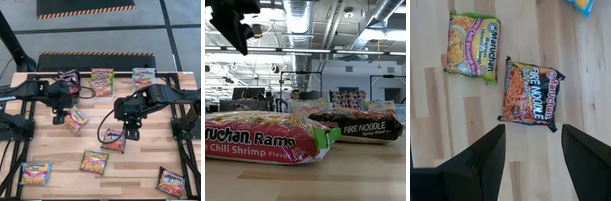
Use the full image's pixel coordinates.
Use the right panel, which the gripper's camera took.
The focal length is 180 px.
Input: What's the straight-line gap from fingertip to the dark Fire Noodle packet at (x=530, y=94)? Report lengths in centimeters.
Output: 23.3 centimeters.
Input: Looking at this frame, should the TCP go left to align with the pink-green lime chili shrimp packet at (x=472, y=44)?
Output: Yes.
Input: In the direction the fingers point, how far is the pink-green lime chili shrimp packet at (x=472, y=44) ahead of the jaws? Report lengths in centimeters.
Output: 27.8 centimeters.
